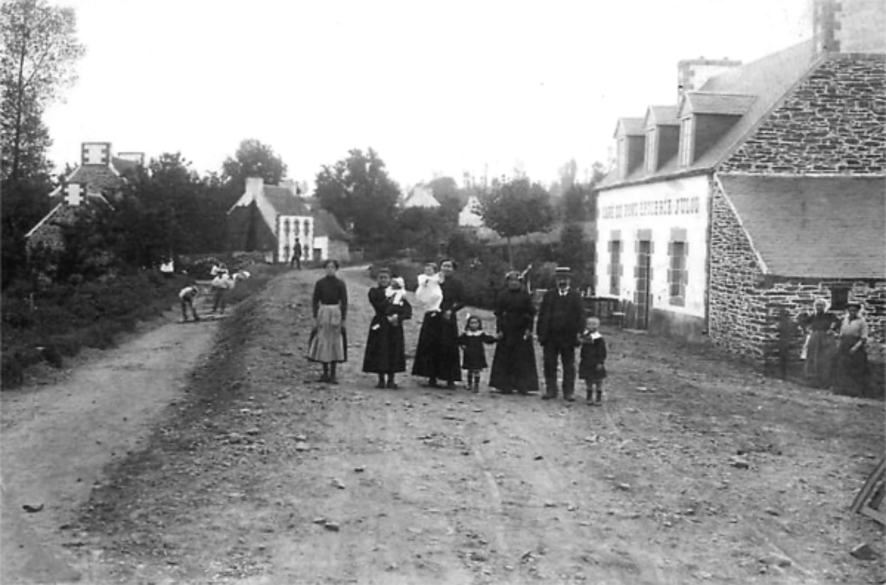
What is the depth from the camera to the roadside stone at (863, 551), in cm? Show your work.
Edges: (849, 554), (877, 554)
True size across the view ≈ 20.3 cm
Size in pixels = 877 − 849 = 28 px
Focal length ≈ 880 px
Distance from the camera = focal length × true size / size in pixels = 880 × 20.3 / 28 = 638.0 cm
